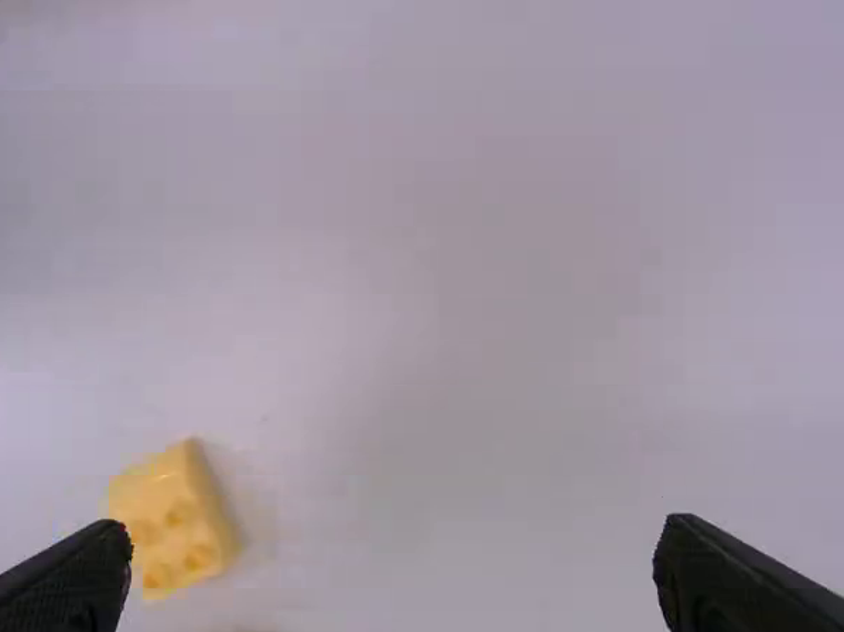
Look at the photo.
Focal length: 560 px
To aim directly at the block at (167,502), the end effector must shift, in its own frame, down.
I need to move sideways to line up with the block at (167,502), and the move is 78 millimetres left.
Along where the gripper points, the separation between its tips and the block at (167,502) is 75 millimetres.
